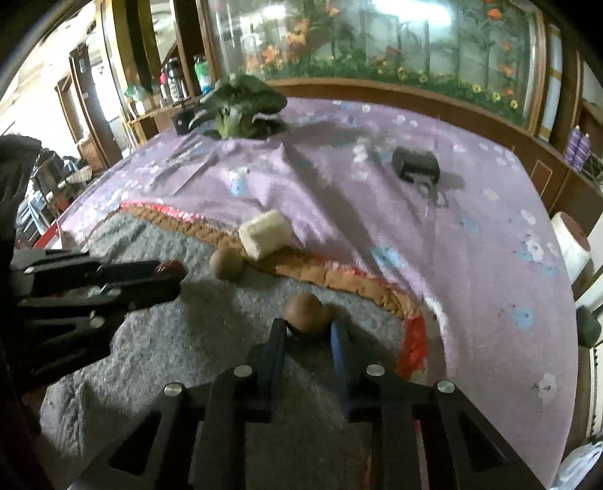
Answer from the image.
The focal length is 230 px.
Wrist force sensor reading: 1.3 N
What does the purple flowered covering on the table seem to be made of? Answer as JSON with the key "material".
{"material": "fabric"}
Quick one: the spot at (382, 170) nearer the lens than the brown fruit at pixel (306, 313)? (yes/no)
no
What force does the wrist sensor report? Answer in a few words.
1.3 N
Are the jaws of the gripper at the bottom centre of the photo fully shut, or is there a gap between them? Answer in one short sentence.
The jaws are partly open, with a gap between them.
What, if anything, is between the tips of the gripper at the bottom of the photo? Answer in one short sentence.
A round brown object is between the tips of the gripper.
